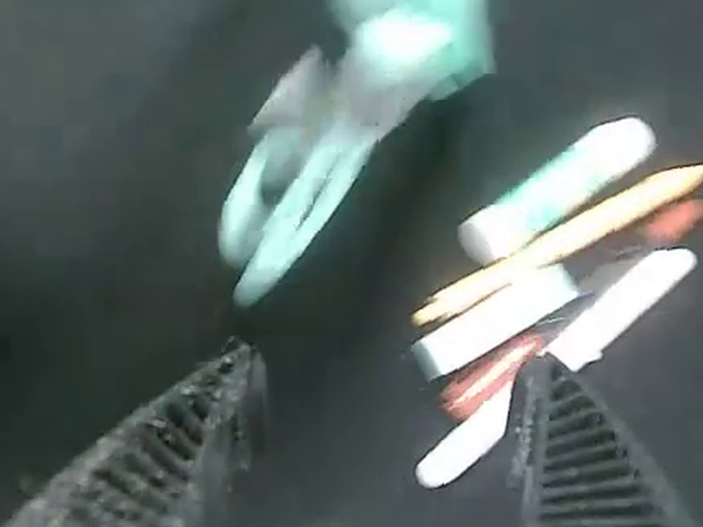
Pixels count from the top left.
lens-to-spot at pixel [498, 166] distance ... 0.316 meters
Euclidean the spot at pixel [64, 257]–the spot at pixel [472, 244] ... 0.158 meters
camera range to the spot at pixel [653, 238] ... 0.322 meters
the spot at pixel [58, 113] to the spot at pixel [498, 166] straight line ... 0.178 meters
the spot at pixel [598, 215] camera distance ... 0.319 meters
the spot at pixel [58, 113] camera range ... 0.282 meters
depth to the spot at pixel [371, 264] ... 0.294 meters
